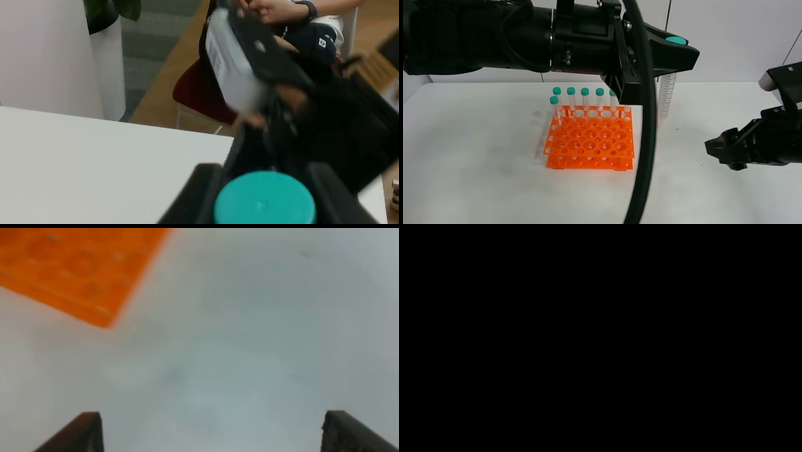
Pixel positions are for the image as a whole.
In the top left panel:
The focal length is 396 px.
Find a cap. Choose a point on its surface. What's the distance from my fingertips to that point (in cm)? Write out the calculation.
Where the fingertips would meet: at (263, 193), depth ≈ 11.7 cm
Cap: at (262, 216), depth ≈ 8.3 cm
Ahead = object depth - fingertip depth = 8.3 - 11.7 = -3.4 cm
Right of the fingertips ≈ -0.2 cm
Down from the fingertips ≈ -0.7 cm
Distance = sqrt(ahead^2 + right^2 + down^2) = sqrt((-3.4)^2 + (-0.2)^2 + (-0.7)^2) = 3.5 cm
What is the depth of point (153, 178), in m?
0.54
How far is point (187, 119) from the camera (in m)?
1.28
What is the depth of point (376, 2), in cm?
267.6
